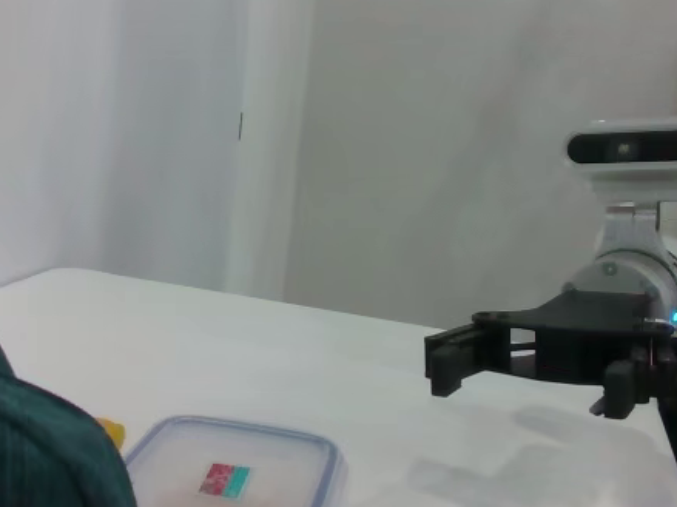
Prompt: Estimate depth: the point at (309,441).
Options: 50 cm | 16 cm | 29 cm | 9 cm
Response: 50 cm

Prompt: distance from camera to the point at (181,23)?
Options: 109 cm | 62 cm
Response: 109 cm

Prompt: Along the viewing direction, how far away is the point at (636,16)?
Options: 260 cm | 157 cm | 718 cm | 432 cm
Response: 157 cm

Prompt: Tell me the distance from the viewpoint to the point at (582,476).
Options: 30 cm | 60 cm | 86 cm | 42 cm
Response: 60 cm

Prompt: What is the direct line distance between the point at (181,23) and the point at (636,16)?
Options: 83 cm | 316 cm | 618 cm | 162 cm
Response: 83 cm

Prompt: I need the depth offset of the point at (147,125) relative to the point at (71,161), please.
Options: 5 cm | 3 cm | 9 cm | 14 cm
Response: 14 cm

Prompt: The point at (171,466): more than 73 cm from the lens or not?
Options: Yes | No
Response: No

